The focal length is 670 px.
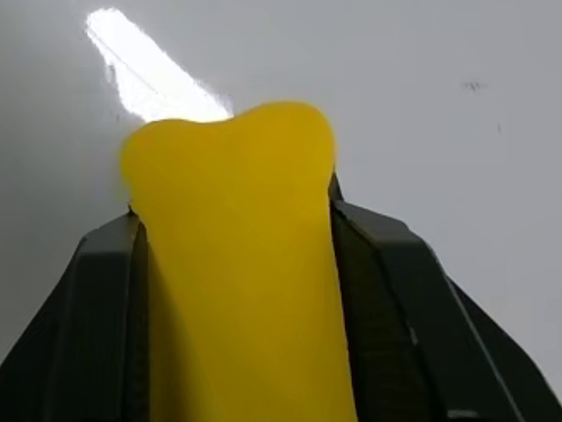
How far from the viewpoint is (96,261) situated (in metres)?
0.078

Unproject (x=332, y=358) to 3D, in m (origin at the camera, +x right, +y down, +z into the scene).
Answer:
(0.006, 0.019, 0.087)

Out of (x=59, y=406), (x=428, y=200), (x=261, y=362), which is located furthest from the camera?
(x=428, y=200)

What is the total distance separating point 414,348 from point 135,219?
0.043m

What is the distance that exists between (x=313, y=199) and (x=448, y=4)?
2.29 inches

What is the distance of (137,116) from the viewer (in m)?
0.124

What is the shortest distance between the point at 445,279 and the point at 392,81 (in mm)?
59

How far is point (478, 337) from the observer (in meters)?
0.072

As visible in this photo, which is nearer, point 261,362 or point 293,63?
point 261,362

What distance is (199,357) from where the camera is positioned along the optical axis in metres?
0.086

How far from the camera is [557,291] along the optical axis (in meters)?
0.119

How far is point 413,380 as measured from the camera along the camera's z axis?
0.069 metres

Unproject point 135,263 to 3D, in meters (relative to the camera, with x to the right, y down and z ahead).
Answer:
(-0.018, 0.006, 0.080)

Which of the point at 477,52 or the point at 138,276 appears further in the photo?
the point at 477,52

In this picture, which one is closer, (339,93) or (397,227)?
(397,227)

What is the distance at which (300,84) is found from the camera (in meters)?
0.127

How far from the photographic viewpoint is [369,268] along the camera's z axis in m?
0.081

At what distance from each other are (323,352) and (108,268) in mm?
30

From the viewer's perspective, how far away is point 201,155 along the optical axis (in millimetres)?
98

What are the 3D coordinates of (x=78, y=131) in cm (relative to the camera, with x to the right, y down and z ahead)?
(-3.8, -1.5, 12.2)

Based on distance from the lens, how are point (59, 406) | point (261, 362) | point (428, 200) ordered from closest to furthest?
point (59, 406) < point (261, 362) < point (428, 200)

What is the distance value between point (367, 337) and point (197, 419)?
0.024m

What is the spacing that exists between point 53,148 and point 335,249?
0.060m
